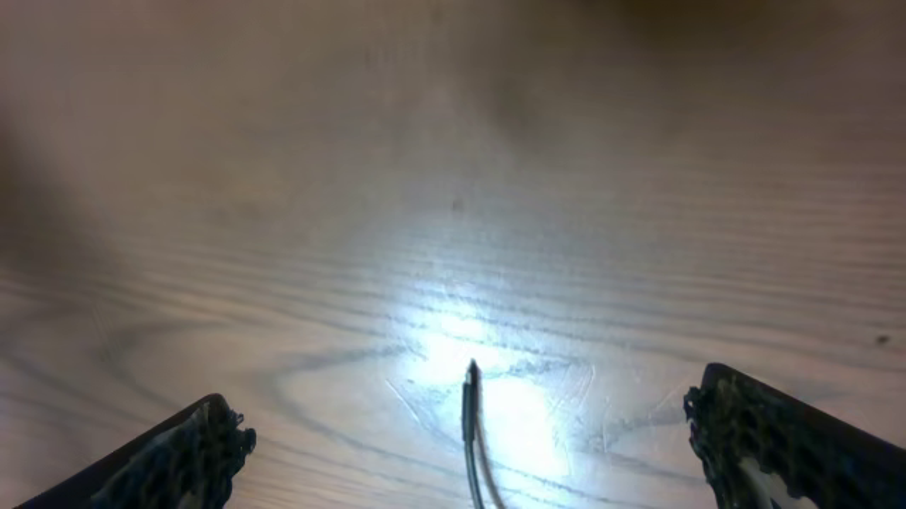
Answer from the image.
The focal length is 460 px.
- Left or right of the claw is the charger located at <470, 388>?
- The charger located at <470, 388>? right.
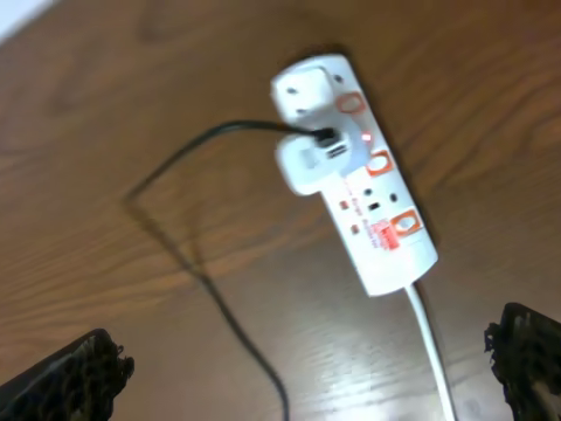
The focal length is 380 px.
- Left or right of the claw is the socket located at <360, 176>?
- The socket located at <360, 176>? right.
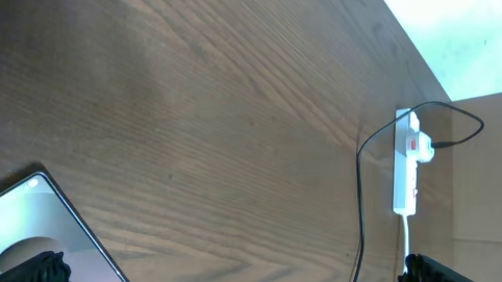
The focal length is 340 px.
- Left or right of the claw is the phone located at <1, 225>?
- The phone located at <1, 225>? left.
